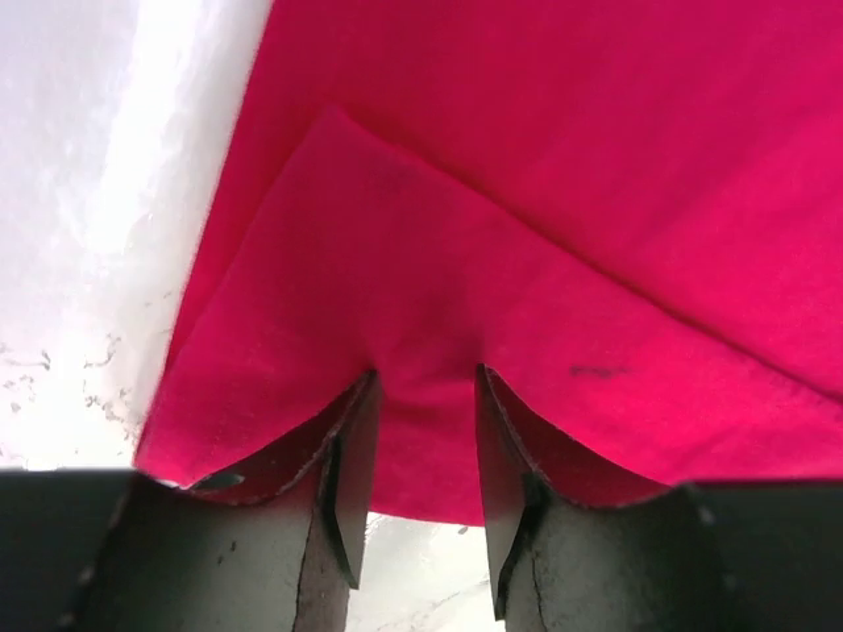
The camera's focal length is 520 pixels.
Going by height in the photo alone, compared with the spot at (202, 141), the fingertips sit lower.
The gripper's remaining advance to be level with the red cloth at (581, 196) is 3 cm.
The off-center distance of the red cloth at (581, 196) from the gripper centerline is 4 cm right.
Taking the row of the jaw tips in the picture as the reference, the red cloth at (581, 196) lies above it.
